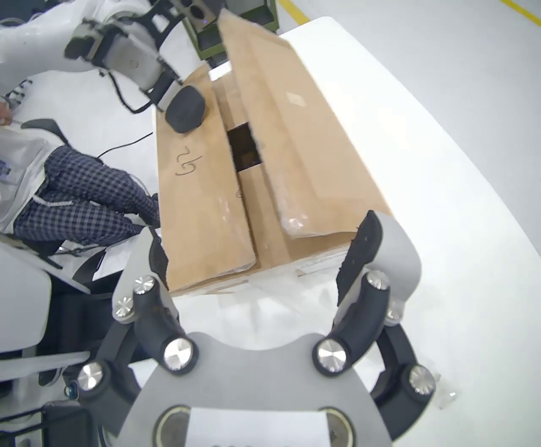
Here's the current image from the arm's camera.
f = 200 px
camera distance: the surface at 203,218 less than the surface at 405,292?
No.
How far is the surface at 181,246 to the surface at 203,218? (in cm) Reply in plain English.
About 3.9 centimetres, straight-line.
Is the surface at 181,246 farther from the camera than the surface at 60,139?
No.
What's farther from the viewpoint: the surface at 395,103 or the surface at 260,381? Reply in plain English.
It's the surface at 395,103.
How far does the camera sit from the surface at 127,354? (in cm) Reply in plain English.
Around 7.1 centimetres.
